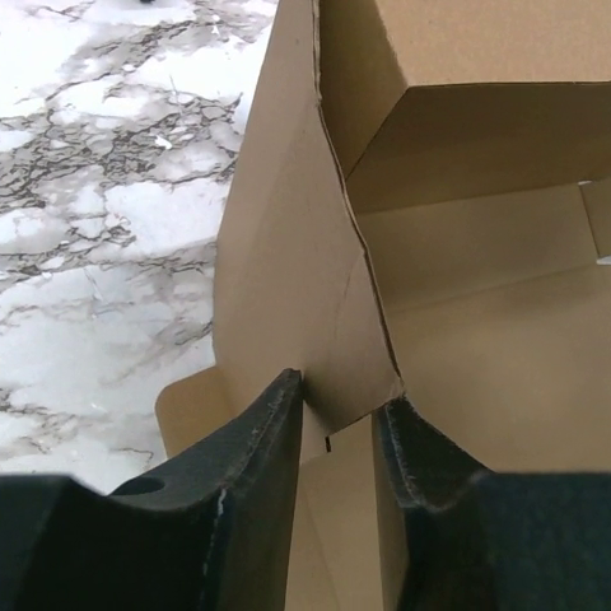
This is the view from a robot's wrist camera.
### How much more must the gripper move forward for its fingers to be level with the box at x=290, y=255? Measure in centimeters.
2.9cm

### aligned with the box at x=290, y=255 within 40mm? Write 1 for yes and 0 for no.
1

